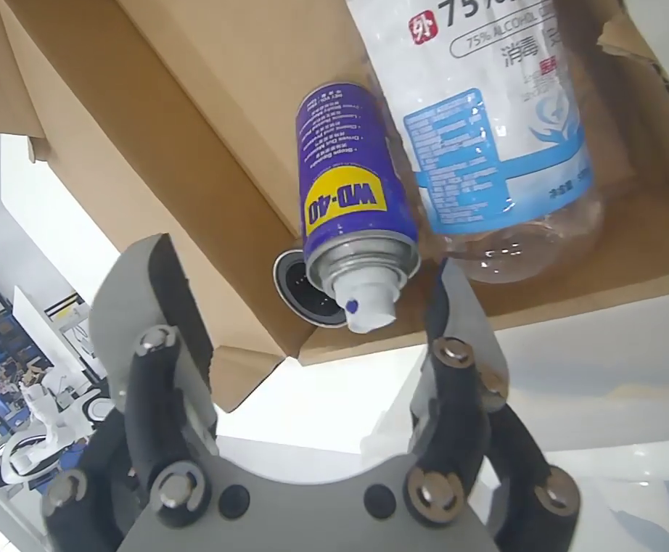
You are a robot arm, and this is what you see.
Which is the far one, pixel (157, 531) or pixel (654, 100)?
pixel (654, 100)
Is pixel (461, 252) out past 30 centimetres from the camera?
no
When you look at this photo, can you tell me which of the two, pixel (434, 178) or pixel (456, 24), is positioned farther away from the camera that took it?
pixel (434, 178)
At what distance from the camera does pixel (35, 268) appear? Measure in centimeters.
355.3
